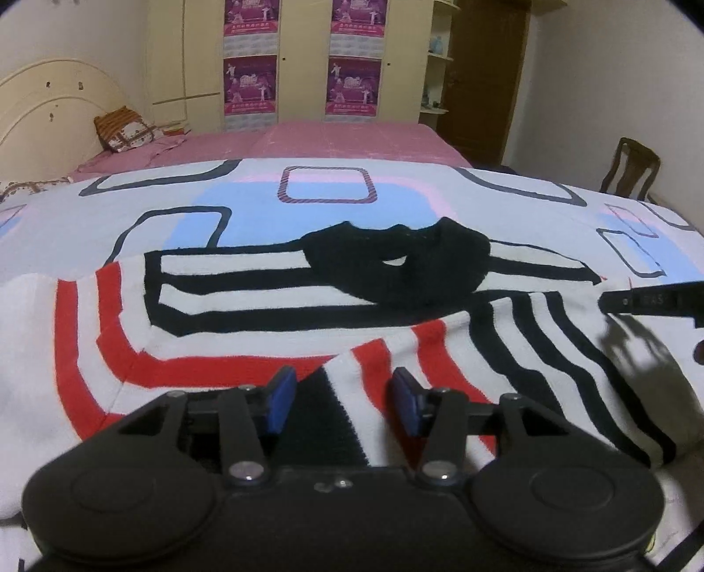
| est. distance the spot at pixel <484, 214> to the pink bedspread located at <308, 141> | 47.4 in |
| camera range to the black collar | 9.3 in |
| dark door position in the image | <484, 75> |
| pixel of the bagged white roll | no bagged white roll in this image |
